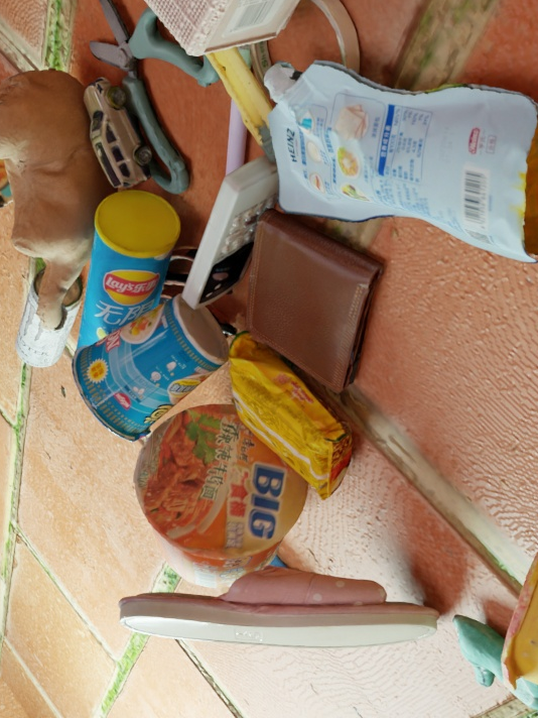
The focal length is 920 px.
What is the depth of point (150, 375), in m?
0.742
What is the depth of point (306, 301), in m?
0.673
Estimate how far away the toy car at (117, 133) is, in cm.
75.9
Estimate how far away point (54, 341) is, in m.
1.021
